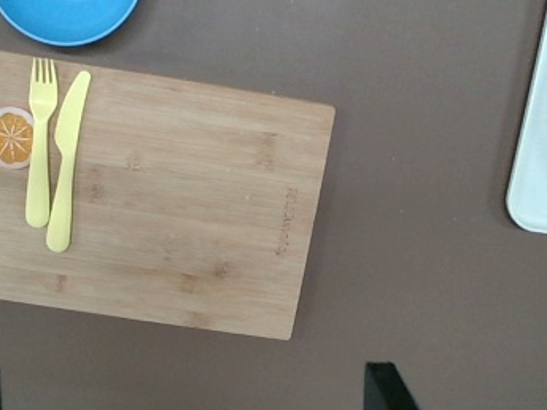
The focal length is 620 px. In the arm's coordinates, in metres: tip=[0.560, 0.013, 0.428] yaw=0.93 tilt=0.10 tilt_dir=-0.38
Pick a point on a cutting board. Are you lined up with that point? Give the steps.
Cutting board: pixel (169, 208)
Spot straight below the gripper: (200, 126)
Error right in the image ≈ -0.031 m
Error up in the image ≈ -0.078 m
Image right, in the arm's axes = (cos(yaw), sin(yaw)) = (cos(0.93), sin(0.93)) = (0.598, 0.802)
Image up, in the arm's axes = (-sin(yaw), cos(yaw)) = (-0.802, 0.598)
Move = error right * image right + error up * image up = -0.031 * (0.598, 0.802) + (-0.078) * (-0.802, 0.598) = (0.044, -0.072) m
Target = tip + move = (0.560, 0.013) + (0.044, -0.072) = (0.604, -0.059) m
Distance to move = sqrt(0.044^2 + (-0.072)^2) = 0.084 m
Lined up (within 0.02 m)? 0.084 >= 0.02, so no
